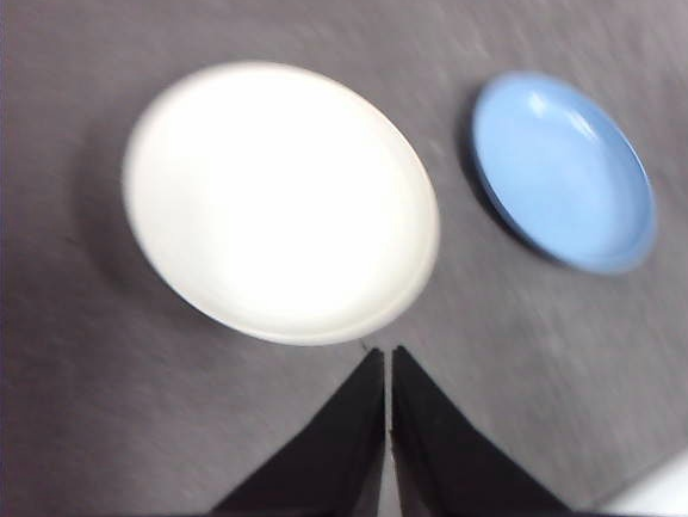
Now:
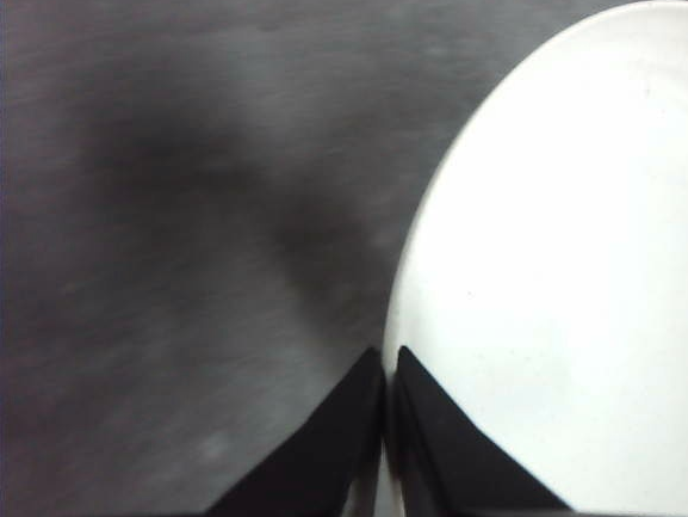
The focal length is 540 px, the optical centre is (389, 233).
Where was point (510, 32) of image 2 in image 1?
[478, 4]
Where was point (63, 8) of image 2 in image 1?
out of view
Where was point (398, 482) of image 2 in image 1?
on the gripper
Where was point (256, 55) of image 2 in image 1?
out of view
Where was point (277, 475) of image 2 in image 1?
on the gripper
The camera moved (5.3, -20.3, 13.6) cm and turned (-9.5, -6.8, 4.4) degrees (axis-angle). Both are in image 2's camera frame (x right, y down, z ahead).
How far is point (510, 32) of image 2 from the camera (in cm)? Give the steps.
In image 1: (478, 4)
Lens distortion: small
Without the rotation = (478, 4) rotated by (9.5, 6.8, -4.4) degrees = (533, -129)
Shift in y = -129 − 32 = -161 px
Pixels from centre = -129 − 233 = -362 px
Depth = (focal length × move down − pixels from centre × move ahead) / shift = (540 × (-20.3) − (-362) × 13.6) / (-161) = (-10962 − (-4923.2)) / (-161) = -6038.8 / (-161) = 37.5 cm
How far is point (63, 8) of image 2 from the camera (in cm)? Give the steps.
In image 1: out of view, so can't triangulate
Depth by eye ≈ 28.6 cm
